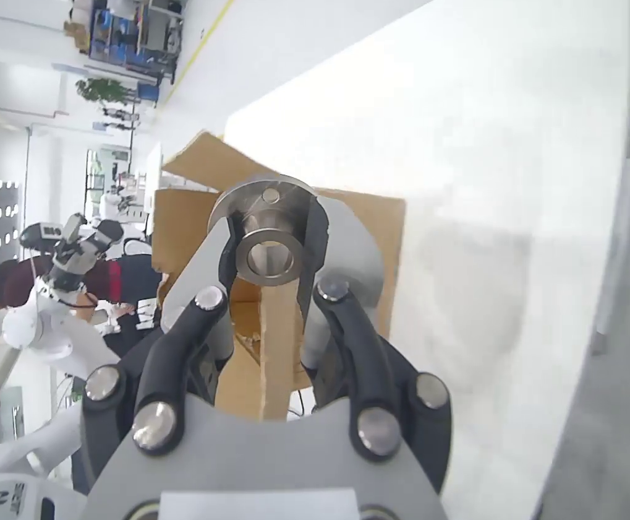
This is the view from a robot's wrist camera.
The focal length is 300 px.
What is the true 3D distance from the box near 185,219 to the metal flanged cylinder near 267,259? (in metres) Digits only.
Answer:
0.47
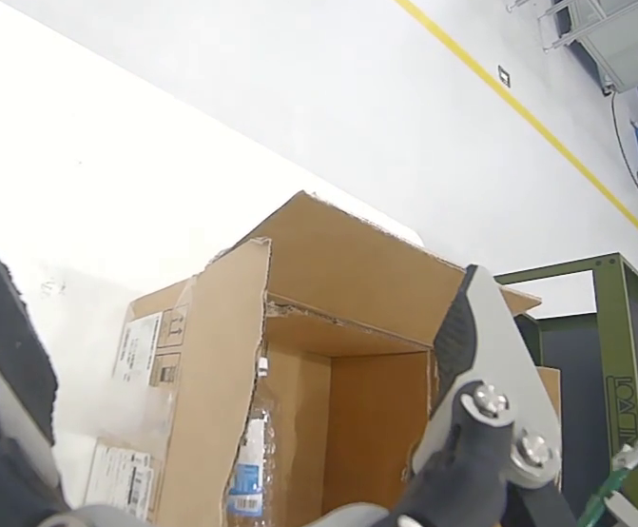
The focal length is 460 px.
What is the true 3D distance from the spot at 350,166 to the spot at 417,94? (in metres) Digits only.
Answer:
0.70
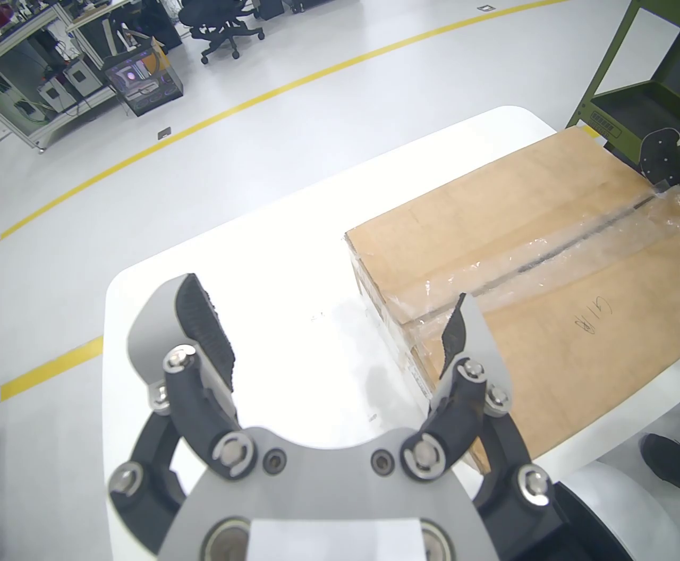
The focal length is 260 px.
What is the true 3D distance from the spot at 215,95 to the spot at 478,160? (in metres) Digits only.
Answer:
2.35
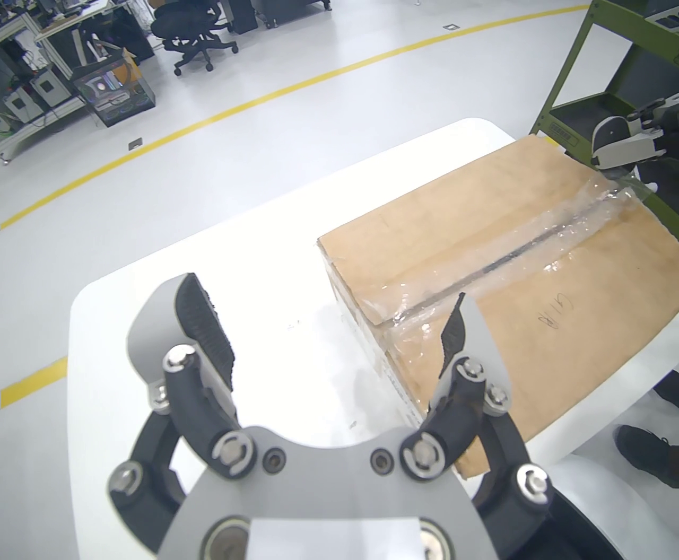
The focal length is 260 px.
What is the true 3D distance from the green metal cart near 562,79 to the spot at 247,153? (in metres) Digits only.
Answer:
1.54
